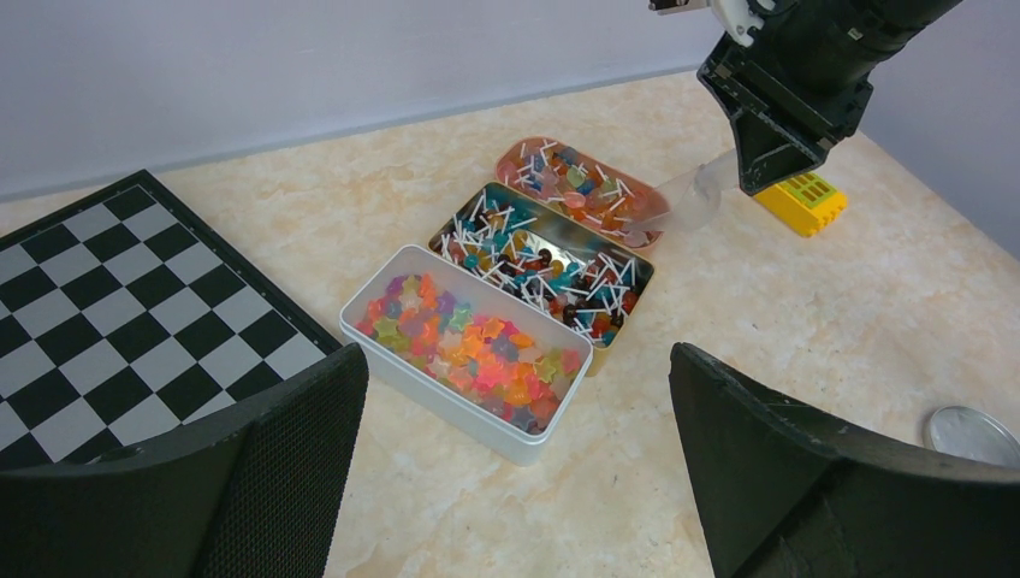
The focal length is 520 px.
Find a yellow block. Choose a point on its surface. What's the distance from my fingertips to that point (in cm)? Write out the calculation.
Where the fingertips would meet: pixel (518, 356), depth: about 14.9 cm
Yellow block: pixel (805, 201), depth: about 58.8 cm
Forward = object depth - fingertip depth = 58.8 - 14.9 = 43.9 cm
Right of the fingertips: about 32.6 cm
Down from the fingertips: about -11.9 cm
Distance = sqrt(forward^2 + right^2 + down^2) = sqrt(43.9^2 + 32.6^2 + (-11.9)^2) = 56.0 cm
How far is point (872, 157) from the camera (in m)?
0.707
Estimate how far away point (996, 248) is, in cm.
62.2
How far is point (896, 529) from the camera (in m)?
0.061
